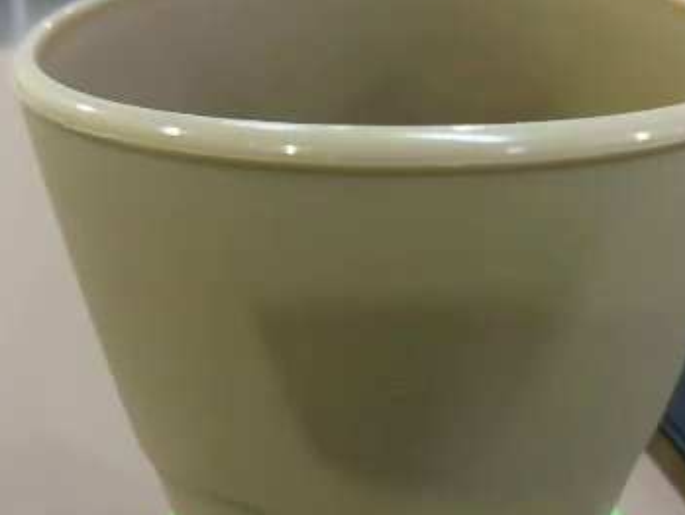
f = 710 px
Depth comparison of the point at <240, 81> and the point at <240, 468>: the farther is the point at <240, 81>.
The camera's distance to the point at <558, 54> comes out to 10.2 centimetres.
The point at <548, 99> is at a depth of 10.6 centimetres.
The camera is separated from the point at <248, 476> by 6.7 centimetres.
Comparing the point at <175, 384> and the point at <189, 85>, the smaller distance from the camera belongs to the point at <175, 384>.
